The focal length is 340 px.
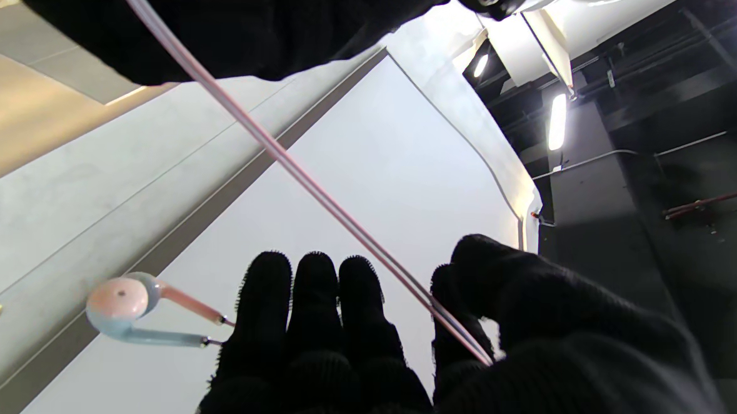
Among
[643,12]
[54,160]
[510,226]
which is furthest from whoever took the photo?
[643,12]

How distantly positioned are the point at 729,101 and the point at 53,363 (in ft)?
14.45

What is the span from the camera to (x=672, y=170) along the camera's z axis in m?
2.91

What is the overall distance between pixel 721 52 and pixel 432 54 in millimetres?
3807

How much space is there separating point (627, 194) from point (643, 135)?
0.93m

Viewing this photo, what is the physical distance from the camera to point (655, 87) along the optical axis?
11.366 ft

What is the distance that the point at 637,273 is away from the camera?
2398mm

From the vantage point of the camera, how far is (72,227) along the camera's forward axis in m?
0.38

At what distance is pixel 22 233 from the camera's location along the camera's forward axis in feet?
1.15

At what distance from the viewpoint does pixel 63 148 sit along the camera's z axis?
395 mm

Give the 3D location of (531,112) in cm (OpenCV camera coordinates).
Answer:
(223.1, -128.9, 457.8)

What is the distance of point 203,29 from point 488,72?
5.88 metres

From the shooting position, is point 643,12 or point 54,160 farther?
point 643,12

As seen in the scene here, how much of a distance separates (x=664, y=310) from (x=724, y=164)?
146.2cm

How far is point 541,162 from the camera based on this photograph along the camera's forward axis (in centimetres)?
378.1

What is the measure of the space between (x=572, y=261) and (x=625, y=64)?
282.2 cm

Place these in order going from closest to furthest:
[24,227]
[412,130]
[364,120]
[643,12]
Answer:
1. [24,227]
2. [364,120]
3. [412,130]
4. [643,12]

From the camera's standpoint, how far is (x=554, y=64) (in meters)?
1.98

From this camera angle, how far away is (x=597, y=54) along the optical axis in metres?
4.38

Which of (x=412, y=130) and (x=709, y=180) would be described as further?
(x=709, y=180)

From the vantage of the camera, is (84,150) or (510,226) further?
(510,226)

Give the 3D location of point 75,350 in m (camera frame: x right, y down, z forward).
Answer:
(-0.292, 0.144, 0.346)

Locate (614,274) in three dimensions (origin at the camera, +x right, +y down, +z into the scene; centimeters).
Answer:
(186.4, 51.1, 250.1)
